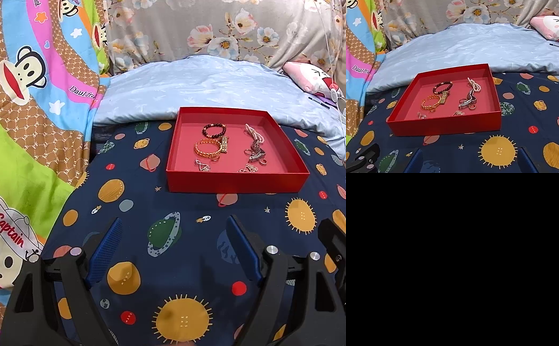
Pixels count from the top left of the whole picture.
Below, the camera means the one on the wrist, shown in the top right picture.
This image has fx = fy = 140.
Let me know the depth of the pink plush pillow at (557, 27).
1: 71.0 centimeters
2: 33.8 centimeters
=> 1
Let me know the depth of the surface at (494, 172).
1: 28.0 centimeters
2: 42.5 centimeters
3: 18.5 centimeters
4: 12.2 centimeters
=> 3
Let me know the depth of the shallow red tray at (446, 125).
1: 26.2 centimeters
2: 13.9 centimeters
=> 1
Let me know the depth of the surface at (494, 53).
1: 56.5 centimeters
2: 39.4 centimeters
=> 1
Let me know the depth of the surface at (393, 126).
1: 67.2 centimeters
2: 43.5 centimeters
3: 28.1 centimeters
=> 3
